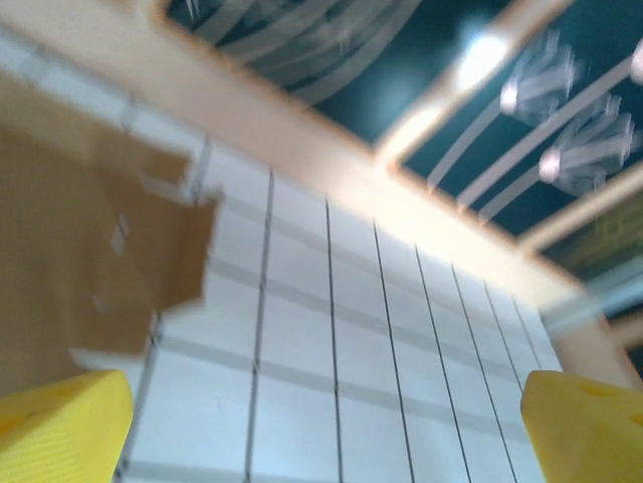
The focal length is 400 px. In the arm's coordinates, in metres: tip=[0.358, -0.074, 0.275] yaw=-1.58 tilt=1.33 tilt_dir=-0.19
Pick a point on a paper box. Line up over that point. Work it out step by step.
Paper box: pixel (91, 252)
Where the gripper would land: below the image
Error right in the image ~ -0.071 m
Error up in the image ~ 0.205 m
Image right, in the arm's axes = (cos(yaw), sin(yaw)) = (cos(-1.58), sin(-1.58)) = (-0.009, -1.000)
Image up, in the arm's axes = (-sin(yaw), cos(yaw)) = (1.000, -0.009)
Move = error right * image right + error up * image up = -0.071 * (-0.009, -1.000) + 0.205 * (1.000, -0.009) = (0.206, 0.069) m
Target = tip + move = (0.358, -0.074) + (0.206, 0.069) = (0.564, -0.005) m
Distance to move = sqrt(0.206**2 + 0.069**2) = 0.217 m
Lined up before the move (within 0.02 m)? 0.217 >= 0.02, so no
